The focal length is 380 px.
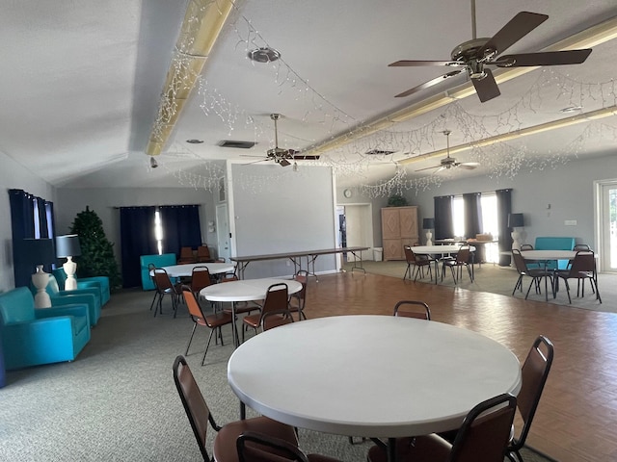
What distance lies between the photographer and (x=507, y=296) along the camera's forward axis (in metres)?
6.11

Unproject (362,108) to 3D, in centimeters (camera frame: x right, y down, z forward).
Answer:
(68, -156, 479)

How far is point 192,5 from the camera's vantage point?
2.30m

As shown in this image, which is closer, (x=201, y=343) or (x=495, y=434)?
(x=495, y=434)

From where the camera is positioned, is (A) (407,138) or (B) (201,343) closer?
(B) (201,343)

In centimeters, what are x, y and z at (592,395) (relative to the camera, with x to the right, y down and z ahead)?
(203, 117, 270)

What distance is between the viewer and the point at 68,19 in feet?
7.36

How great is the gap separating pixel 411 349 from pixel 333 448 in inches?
35.9

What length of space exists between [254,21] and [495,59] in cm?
160

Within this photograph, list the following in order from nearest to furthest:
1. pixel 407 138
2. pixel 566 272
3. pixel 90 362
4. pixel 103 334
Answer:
pixel 90 362, pixel 103 334, pixel 566 272, pixel 407 138

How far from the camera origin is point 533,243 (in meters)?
8.98

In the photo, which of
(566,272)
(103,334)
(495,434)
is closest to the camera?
(495,434)

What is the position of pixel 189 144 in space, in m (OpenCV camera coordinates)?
(-2.08, -1.51, 6.61)

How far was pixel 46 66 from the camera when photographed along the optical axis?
2727mm

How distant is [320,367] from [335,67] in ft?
9.17

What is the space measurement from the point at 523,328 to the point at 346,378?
3724mm

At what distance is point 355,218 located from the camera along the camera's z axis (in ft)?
41.5

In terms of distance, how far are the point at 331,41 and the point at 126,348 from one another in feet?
12.4

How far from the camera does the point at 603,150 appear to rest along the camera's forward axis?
7.36 metres

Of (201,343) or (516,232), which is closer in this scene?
(201,343)

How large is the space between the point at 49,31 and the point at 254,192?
6.22 metres

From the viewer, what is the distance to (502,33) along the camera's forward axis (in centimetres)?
195

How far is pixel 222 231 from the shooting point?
361 inches
